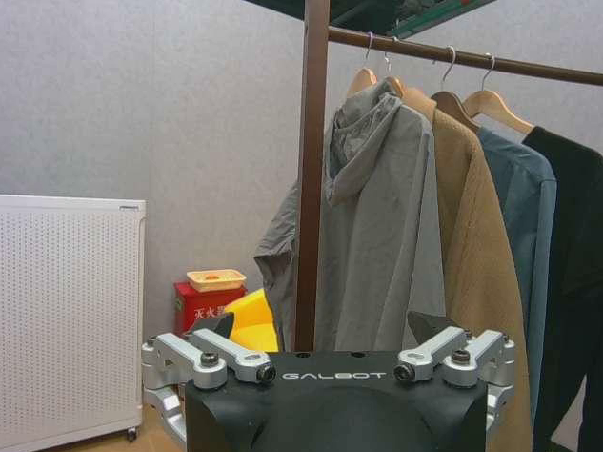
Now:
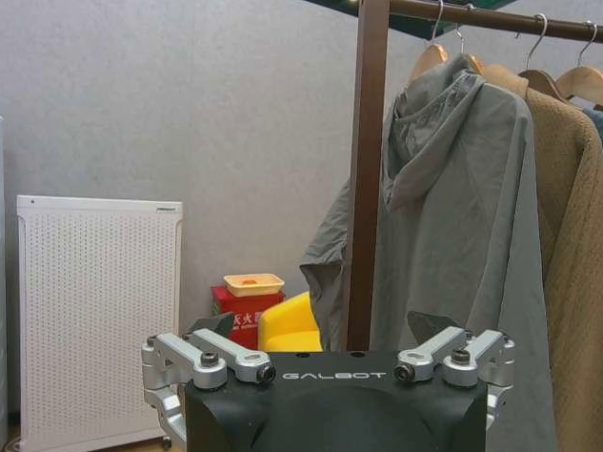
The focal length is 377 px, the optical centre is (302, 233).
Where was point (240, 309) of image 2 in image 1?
[203, 303]
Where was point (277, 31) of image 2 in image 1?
[237, 36]
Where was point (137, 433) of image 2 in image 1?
[102, 427]
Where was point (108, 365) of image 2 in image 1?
[71, 361]
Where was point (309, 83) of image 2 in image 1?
[268, 86]
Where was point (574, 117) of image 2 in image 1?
[465, 134]
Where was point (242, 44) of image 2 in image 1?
[202, 47]
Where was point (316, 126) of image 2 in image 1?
[276, 127]
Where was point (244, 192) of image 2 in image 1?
[206, 190]
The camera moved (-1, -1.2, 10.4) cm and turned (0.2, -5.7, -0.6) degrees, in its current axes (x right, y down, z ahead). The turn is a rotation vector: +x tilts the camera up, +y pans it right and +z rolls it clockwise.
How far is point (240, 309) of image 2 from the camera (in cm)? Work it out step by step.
In image 1: (203, 303)
Lens distortion: small
Without the rotation = (203, 303) rotated by (-0.2, 5.7, 0.6) degrees = (241, 302)
Parallax in y = 302 - 309 = -7 px, too small to triangulate
Depth by eye: about 192.3 cm
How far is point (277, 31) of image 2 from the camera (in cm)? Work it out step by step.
In image 1: (237, 36)
Lens distortion: small
Without the rotation = (237, 36) rotated by (-0.2, 5.7, 0.6) degrees = (277, 40)
Parallax in y = 40 - 31 = 9 px, too small to triangulate
Depth by eye: about 202.5 cm
